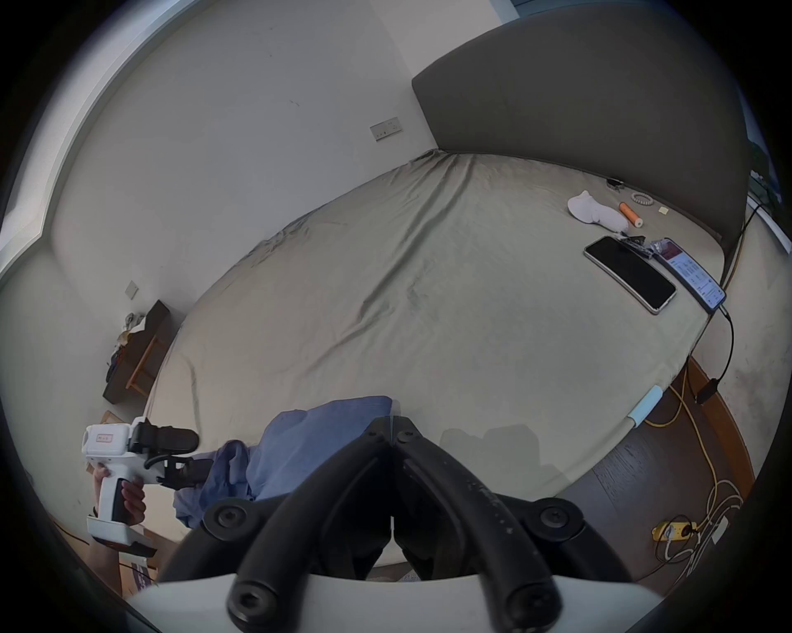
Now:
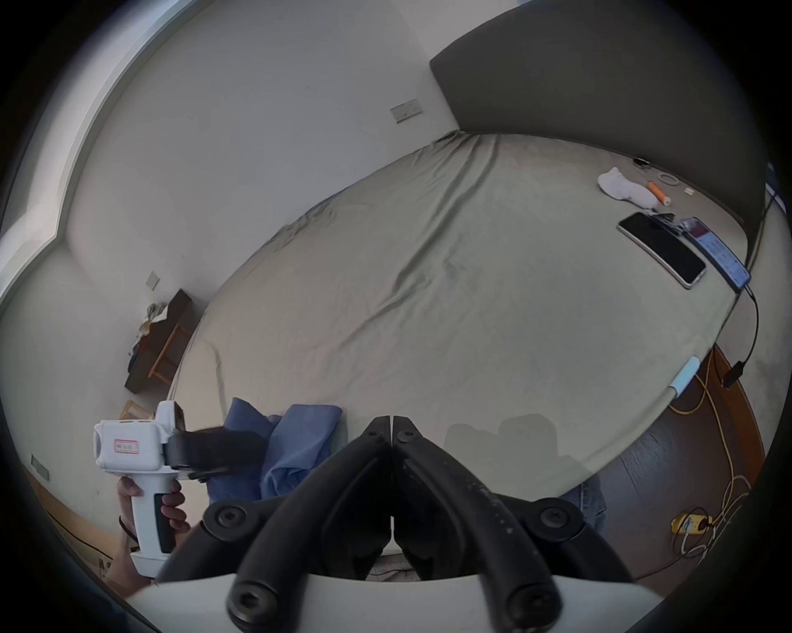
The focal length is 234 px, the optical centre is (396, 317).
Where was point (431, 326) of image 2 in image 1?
[391, 355]
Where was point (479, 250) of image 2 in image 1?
[442, 278]
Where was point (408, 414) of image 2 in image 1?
hidden
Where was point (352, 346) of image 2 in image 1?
[317, 371]
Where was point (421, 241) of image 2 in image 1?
[388, 267]
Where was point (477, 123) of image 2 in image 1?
[454, 142]
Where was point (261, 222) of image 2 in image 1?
[240, 236]
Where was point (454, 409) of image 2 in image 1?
hidden
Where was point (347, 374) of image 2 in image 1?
[313, 399]
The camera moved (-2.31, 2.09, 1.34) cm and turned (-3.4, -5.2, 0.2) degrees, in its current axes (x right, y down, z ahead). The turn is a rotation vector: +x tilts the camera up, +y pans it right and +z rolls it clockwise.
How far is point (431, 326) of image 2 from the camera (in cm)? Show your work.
Same point in image 1: (391, 355)
Lens distortion: small
Without the rotation = (391, 355) rotated by (3.4, 5.2, -0.2) degrees = (412, 341)
Parallax in x = 412 - 431 = -19 px
Pixels from centre = 412 - 396 = 16 px
Depth = (focal length × move right - pixels from centre × move ahead) / parallax = (234 × (-2.31) - 16 × 1.34) / (-19) = (-540.54 - 21.44) / (-19) = -561.98 / (-19) = 29.6 cm
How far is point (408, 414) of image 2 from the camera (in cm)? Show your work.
Same point in image 1: hidden, so can't triangulate
Estimated depth ≈ 23.8 cm
